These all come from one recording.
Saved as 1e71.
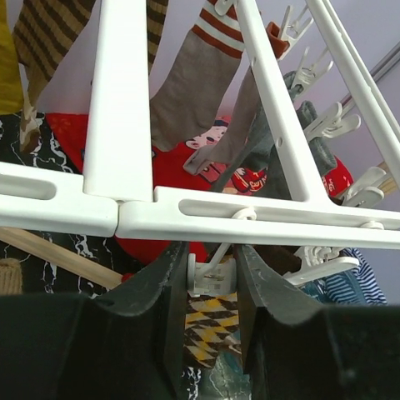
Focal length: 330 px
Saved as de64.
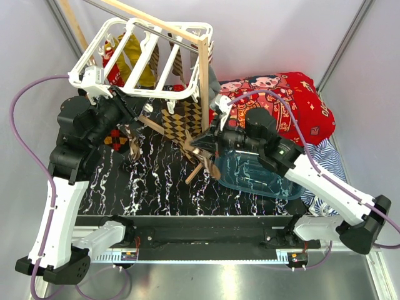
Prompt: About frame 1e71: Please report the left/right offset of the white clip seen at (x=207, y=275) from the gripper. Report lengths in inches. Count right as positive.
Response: -0.1

